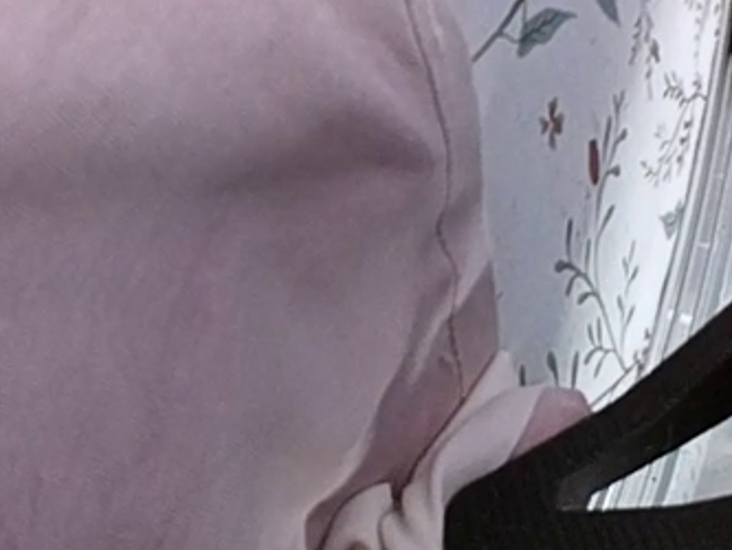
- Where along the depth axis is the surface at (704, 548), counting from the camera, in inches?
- Around 3.2 inches.
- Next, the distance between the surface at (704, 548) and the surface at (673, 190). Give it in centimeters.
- Around 17.0 centimeters.
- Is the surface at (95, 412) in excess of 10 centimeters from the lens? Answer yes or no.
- No.
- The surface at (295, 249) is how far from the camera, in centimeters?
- Around 7.8 centimeters.
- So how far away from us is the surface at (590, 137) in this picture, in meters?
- Around 0.168 meters.
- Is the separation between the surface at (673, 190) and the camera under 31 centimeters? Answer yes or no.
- Yes.
